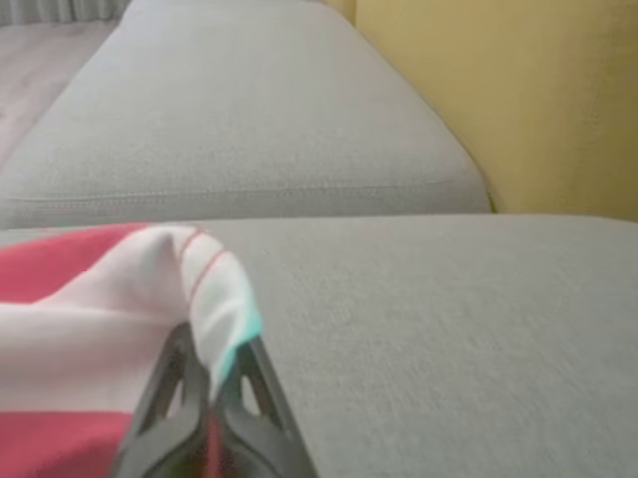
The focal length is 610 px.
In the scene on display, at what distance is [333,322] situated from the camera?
35.2 cm

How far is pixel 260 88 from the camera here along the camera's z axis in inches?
32.60

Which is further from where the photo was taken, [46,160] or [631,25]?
[46,160]

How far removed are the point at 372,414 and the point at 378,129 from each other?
493 mm

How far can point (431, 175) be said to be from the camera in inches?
26.58

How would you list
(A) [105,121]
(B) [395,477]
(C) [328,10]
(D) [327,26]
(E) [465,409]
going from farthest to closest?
(C) [328,10]
(D) [327,26]
(A) [105,121]
(E) [465,409]
(B) [395,477]

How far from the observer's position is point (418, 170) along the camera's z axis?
67.5 centimetres

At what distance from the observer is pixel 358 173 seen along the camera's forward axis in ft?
2.15

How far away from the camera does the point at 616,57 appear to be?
572 millimetres

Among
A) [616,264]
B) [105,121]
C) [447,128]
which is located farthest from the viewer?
[447,128]

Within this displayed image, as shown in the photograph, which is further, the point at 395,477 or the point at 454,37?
the point at 454,37

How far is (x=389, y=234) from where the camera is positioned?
1.529 ft

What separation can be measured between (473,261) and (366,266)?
74mm

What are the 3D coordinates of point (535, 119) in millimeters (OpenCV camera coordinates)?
(207, -115, 653)

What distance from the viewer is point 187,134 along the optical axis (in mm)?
696

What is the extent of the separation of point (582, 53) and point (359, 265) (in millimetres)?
318

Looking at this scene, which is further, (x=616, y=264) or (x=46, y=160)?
(x=46, y=160)

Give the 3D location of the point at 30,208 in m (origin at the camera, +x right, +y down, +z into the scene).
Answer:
(-0.300, -0.034, 0.602)

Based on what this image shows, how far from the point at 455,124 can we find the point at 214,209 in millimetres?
360

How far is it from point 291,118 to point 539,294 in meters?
0.41

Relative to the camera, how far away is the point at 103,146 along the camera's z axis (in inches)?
26.41

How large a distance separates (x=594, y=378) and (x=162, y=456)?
305 mm

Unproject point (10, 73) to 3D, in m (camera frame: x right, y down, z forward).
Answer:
(-1.286, -0.704, 2.434)
